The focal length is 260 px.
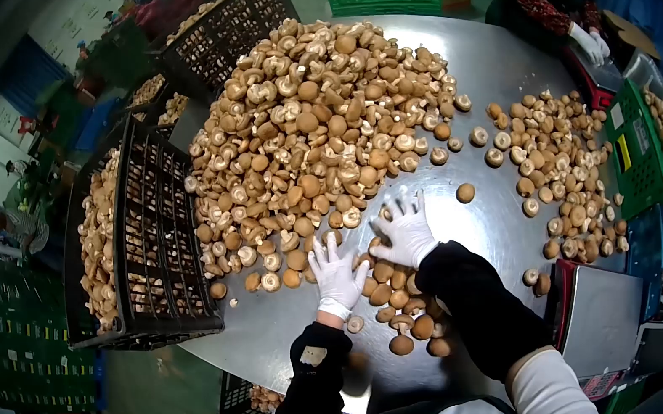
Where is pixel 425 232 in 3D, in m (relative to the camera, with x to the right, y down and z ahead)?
(0.166, 0.045, 0.433)

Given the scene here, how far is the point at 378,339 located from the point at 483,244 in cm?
28.7

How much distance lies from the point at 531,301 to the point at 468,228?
0.226 metres

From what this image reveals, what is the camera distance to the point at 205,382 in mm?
1188

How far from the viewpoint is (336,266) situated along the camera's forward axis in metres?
0.477

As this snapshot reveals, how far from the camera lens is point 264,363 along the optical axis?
0.482 meters

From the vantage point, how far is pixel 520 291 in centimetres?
40.9

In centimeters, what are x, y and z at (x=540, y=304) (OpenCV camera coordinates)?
(45.4, 20.7, 39.2)

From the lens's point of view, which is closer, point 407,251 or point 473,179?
point 407,251

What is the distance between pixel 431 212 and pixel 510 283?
236mm

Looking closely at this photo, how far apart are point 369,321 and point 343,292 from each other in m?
0.099

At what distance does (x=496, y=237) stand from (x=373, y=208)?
0.280m

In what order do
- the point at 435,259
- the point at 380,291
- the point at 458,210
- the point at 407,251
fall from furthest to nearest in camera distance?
the point at 458,210 > the point at 380,291 > the point at 407,251 > the point at 435,259

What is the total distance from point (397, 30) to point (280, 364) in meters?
1.060

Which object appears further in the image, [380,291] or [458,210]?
[458,210]

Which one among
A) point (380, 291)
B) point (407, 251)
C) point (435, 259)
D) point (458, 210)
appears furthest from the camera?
point (458, 210)

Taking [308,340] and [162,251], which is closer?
[308,340]

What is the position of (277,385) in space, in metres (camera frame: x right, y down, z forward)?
(-0.116, 0.390, 0.459)

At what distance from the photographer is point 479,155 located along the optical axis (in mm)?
529

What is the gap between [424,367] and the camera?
0.415m

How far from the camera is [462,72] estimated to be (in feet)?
2.018

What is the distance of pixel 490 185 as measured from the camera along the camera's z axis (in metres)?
0.503

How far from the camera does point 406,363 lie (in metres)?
0.428
